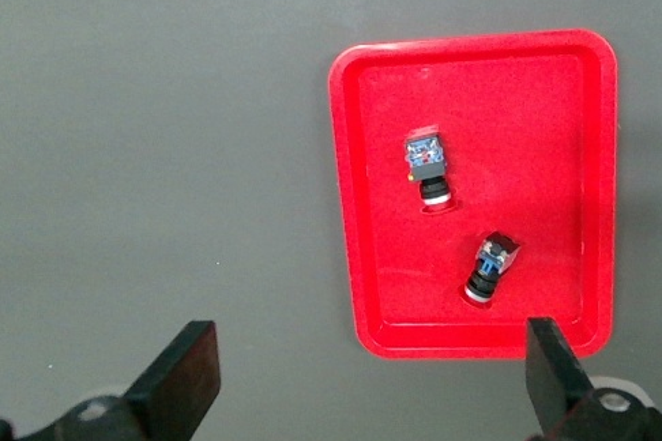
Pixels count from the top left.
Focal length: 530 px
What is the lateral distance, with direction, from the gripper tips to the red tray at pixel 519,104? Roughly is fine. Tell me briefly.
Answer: Something like 0.12 m to the right.
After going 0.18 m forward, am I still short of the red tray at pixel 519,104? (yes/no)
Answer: yes
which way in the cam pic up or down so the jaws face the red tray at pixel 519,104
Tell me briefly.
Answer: Up from the camera's view.
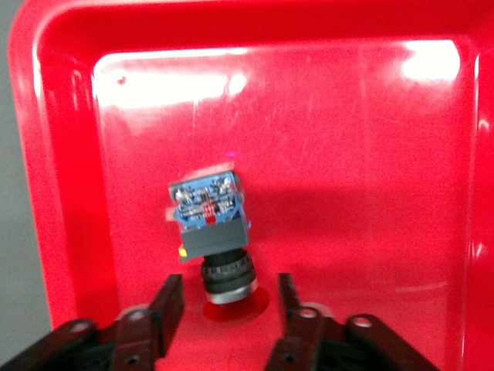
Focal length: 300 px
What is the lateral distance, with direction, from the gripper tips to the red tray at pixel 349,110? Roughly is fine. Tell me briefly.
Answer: Something like 0.07 m to the right.
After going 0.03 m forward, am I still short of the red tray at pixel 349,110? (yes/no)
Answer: no
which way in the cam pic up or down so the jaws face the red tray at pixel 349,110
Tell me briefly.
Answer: Up from the camera's view.
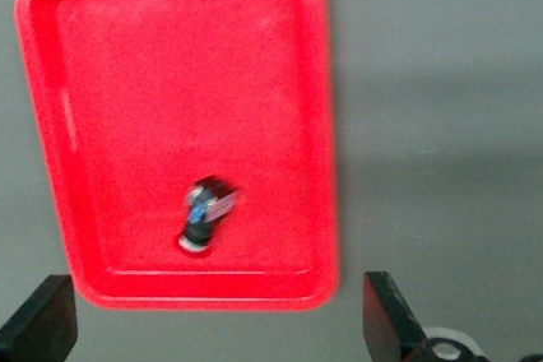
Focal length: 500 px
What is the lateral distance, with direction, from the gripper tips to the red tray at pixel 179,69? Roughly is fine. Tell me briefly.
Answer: Something like 0.06 m to the left.
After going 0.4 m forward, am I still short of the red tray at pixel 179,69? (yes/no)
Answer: no
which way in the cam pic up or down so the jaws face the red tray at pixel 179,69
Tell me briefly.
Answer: Up from the camera's view.
